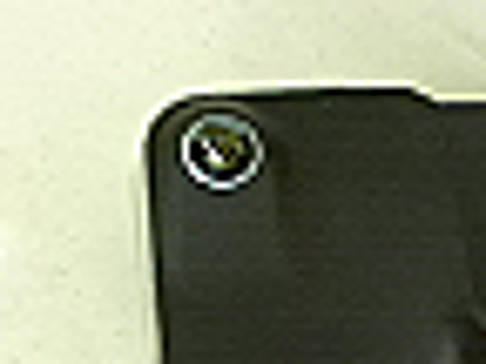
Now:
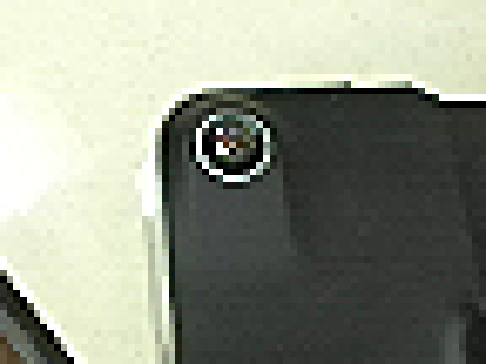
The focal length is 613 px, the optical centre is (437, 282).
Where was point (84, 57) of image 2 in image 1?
[79, 60]
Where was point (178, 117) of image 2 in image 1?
[164, 124]
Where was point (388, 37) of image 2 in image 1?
[386, 37]
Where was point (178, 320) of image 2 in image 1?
[165, 326]
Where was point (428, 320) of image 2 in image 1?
[420, 327]
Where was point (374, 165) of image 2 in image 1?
[366, 168]
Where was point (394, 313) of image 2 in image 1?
[386, 320]
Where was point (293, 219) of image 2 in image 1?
[282, 224]
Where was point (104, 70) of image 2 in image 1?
[99, 74]
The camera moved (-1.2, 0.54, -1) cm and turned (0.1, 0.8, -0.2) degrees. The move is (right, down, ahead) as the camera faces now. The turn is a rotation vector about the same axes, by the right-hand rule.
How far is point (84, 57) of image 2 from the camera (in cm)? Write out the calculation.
In image 1: (79, 60)
Lens distortion: small
Corrected for the turn = (79, 60) rotated by (-0.1, -0.8, 0.2) degrees = (68, 58)
Disparity in x = 68 - 84 = -16 px
Pixels from centre = 68 - 437 = -369 px
Depth = (focal length · move right - pixels from centre · move ahead) / disparity = (613 · (-1.2) - (-369) · (-1)) / (-16) = (-735.6 - 369) / (-16) = -1104.6 / (-16) = 69.0 cm
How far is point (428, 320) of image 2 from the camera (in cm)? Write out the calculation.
In image 1: (420, 327)
Lens distortion: small
Corrected for the turn = (420, 327) rotated by (-0.1, -0.8, 0.2) degrees = (411, 328)
Disparity in x = 411 - 428 = -17 px
Pixels from centre = 411 - 437 = -26 px
Depth = (focal length · move right - pixels from centre · move ahead) / disparity = (613 · (-1.2) - (-26) · (-1)) / (-17) = (-735.6 - 26) / (-17) = -761.6 / (-17) = 44.8 cm
